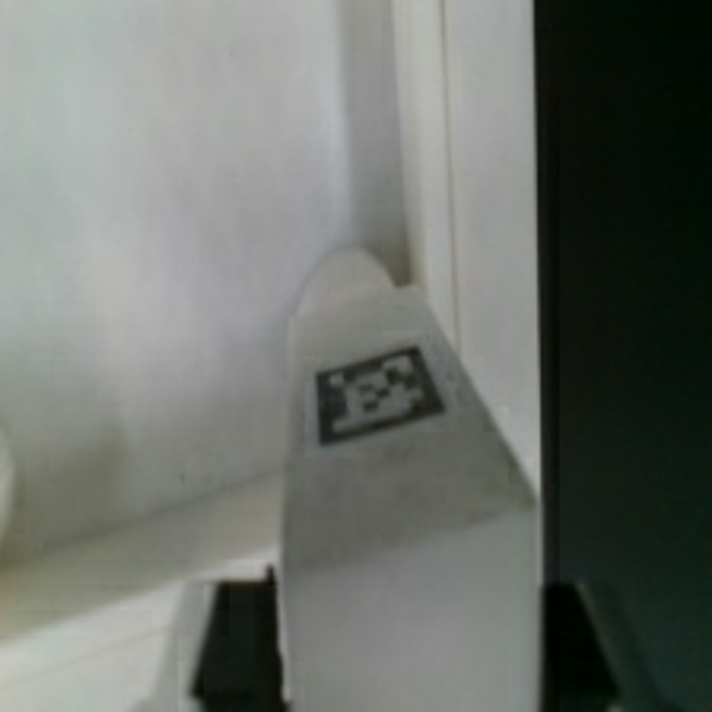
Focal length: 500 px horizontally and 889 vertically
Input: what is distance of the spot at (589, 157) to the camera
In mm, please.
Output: The spot at (589, 157) is at a depth of 150 mm.
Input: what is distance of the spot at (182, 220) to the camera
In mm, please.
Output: The spot at (182, 220) is at a depth of 135 mm.
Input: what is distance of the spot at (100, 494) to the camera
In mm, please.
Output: The spot at (100, 494) is at a depth of 146 mm.
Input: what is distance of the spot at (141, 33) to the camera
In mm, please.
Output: The spot at (141, 33) is at a depth of 126 mm.
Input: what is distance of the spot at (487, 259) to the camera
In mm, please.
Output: The spot at (487, 259) is at a depth of 123 mm.
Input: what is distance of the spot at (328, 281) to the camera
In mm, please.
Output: The spot at (328, 281) is at a depth of 140 mm.
